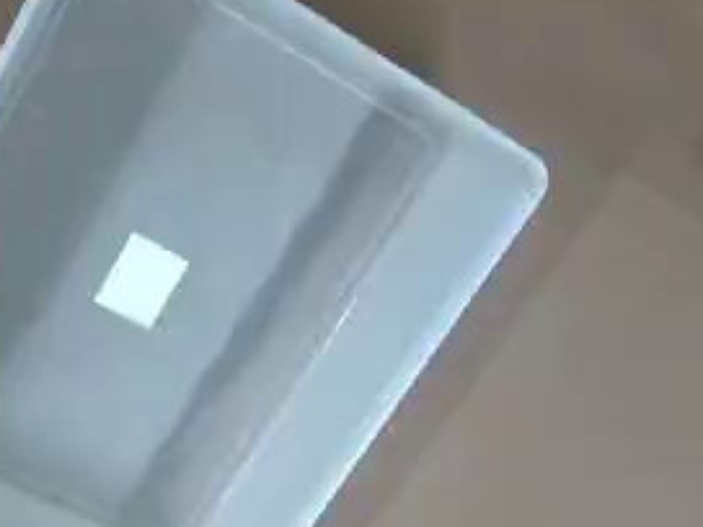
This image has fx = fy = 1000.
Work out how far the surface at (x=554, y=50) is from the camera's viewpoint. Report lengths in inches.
About 22.2in.
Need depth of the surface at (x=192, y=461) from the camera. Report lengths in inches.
About 23.1in.
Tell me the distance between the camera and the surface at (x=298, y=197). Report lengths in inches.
About 21.8in.
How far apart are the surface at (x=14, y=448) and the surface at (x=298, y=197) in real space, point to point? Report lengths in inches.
About 8.6in.
